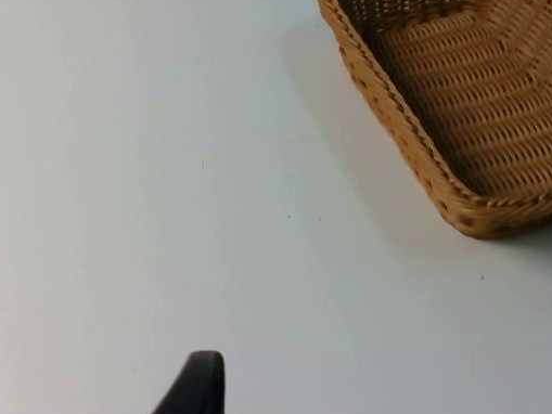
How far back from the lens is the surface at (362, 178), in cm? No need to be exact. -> Roughly 52 cm
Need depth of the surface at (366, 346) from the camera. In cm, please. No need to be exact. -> Roughly 43 cm
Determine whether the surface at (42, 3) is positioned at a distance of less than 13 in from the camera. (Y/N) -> N
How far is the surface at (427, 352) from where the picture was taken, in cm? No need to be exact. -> Roughly 43 cm
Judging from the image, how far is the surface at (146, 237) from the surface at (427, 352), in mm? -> Roughly 211 mm
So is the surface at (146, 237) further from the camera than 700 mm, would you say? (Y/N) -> N
